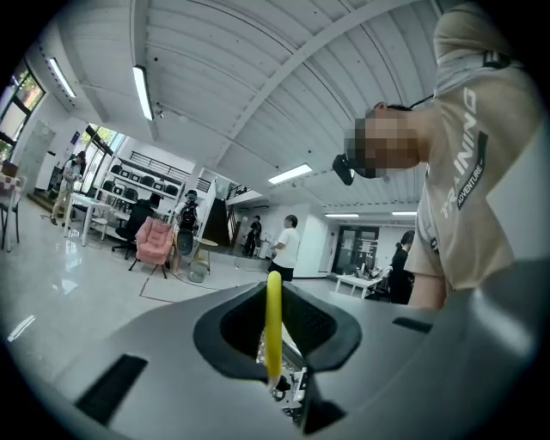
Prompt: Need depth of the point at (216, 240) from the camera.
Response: Roughly 6.10 meters

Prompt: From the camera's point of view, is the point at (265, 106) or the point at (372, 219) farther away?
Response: The point at (372, 219)

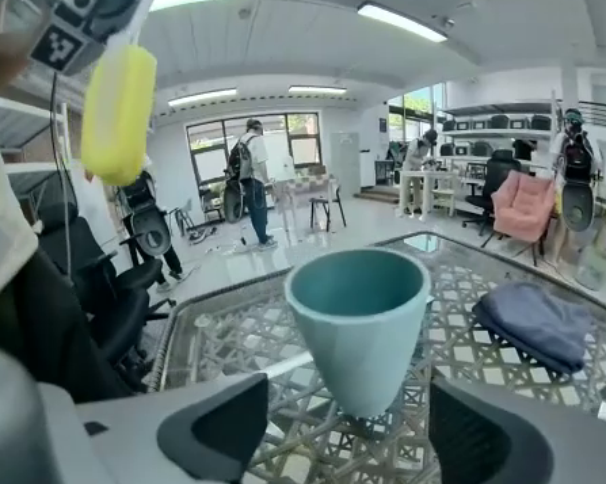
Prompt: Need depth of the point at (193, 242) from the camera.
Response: Roughly 3.76 meters

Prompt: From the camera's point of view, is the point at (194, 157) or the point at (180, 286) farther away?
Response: The point at (194, 157)

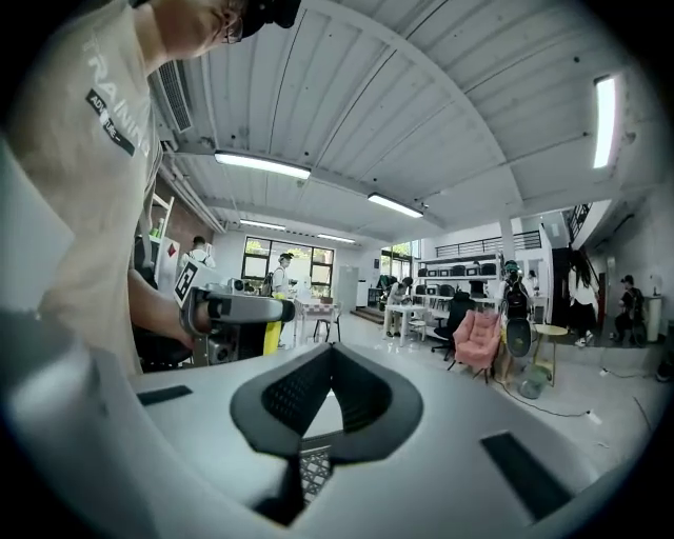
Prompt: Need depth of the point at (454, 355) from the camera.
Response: Roughly 2.23 meters

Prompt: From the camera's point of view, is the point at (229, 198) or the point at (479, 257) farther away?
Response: The point at (229, 198)

